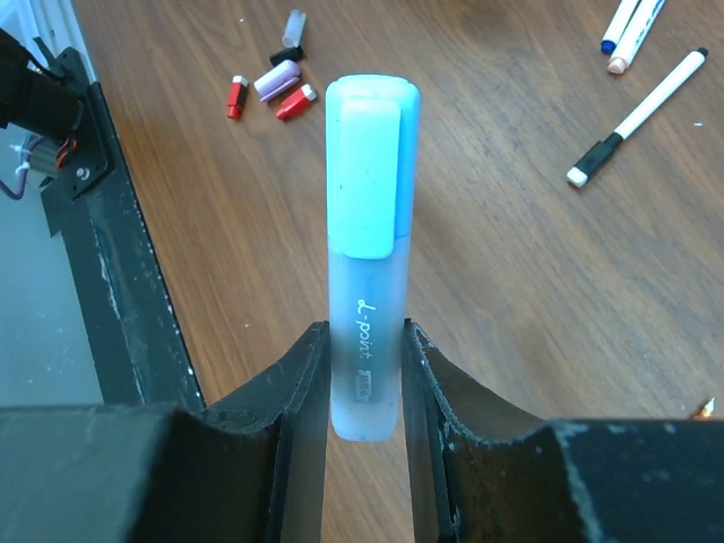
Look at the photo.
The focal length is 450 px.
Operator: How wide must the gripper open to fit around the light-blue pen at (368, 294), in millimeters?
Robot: 23 millimeters
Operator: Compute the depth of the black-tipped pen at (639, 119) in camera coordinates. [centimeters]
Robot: 28 centimeters
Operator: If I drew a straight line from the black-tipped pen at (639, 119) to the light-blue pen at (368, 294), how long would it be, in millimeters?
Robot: 259 millimeters
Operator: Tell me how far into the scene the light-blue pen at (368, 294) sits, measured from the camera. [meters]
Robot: 0.13 meters
